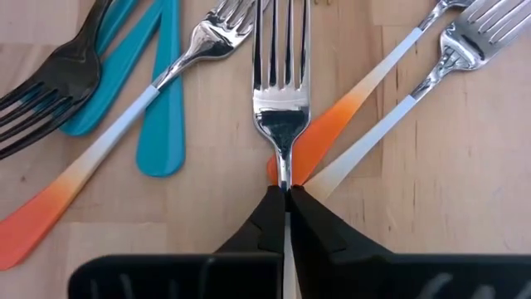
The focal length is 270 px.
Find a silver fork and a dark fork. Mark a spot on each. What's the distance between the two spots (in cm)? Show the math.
Silver fork: pixel (282, 121), depth ≈ 11.3 cm
Dark fork: pixel (41, 91), depth ≈ 11.0 cm
Offset across the image ≈ 10.0 cm
Depth offset = 11.3 - 11.0 = 0.3 cm
Straight-line distance = sqrt(offset across the image^2 + depth offset^2) = sqrt(10.0^2 + 0.3^2) = 10.0 cm
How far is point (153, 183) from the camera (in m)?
0.112
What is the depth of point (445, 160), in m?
0.117
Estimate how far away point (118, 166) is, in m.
0.112
